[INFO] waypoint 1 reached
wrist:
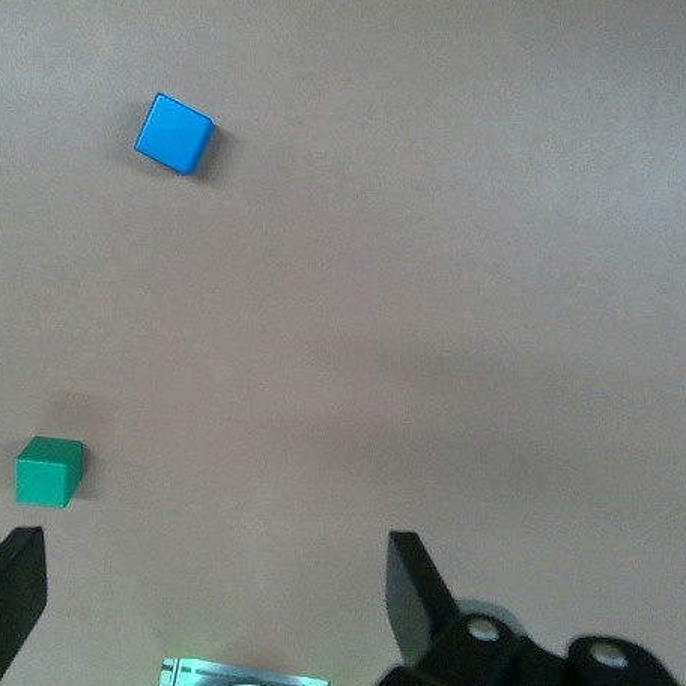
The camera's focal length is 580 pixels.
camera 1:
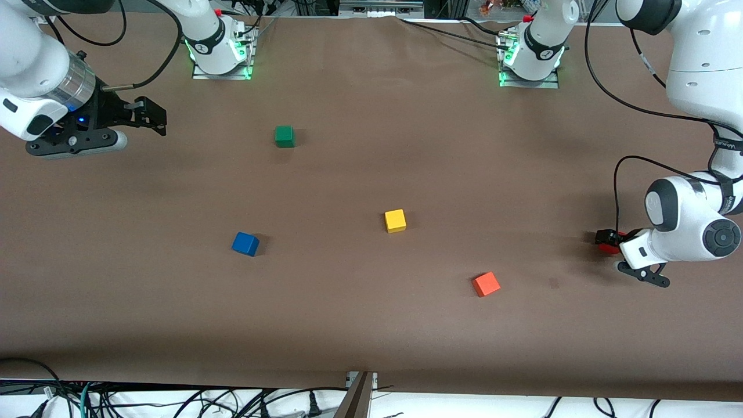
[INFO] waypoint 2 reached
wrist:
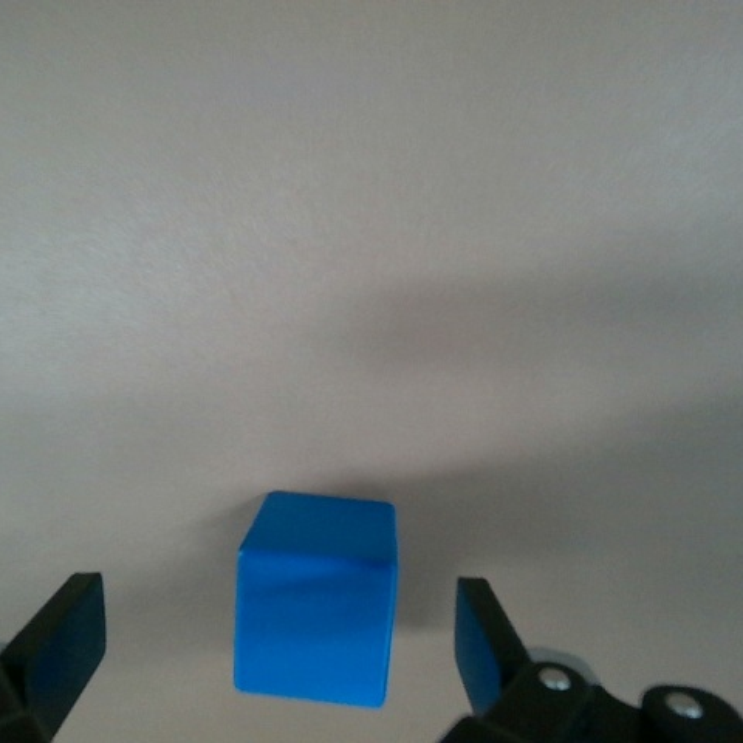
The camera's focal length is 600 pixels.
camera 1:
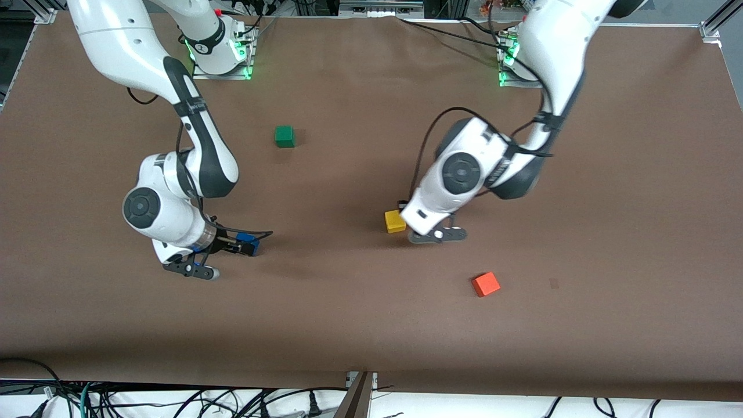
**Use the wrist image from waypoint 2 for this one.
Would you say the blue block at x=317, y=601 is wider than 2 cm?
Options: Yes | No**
Yes

